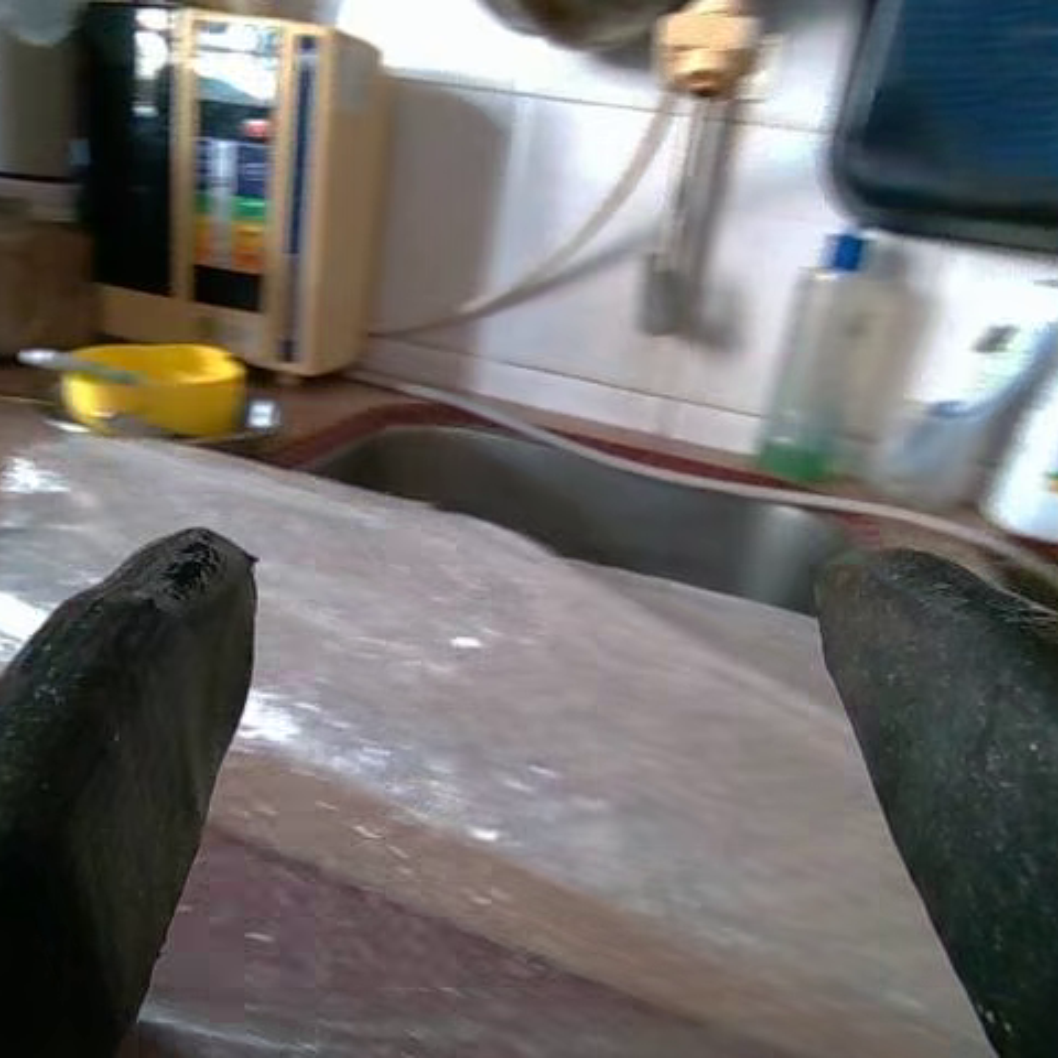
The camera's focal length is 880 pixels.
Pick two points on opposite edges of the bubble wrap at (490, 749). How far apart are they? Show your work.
Real size: about 16.5 cm
Endpoints: (423, 914), (567, 563)
Apparent size = sqrt((567 - 423)^2 + (914 - 563)^2) = 379 px
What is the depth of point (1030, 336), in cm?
63.3
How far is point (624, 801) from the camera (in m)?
0.30
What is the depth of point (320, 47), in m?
0.66
